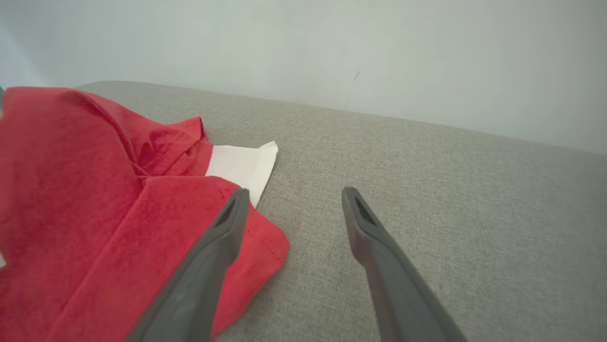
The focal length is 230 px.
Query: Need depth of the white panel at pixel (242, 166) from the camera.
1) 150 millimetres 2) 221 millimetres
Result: 2) 221 millimetres
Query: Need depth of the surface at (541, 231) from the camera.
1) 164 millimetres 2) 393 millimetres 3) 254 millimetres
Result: 1) 164 millimetres
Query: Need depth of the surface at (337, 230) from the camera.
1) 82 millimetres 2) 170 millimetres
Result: 2) 170 millimetres
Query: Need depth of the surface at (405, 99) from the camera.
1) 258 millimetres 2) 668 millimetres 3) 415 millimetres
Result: 3) 415 millimetres
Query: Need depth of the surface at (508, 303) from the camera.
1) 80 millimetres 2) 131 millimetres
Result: 2) 131 millimetres
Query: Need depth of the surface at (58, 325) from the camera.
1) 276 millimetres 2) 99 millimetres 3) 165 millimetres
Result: 2) 99 millimetres
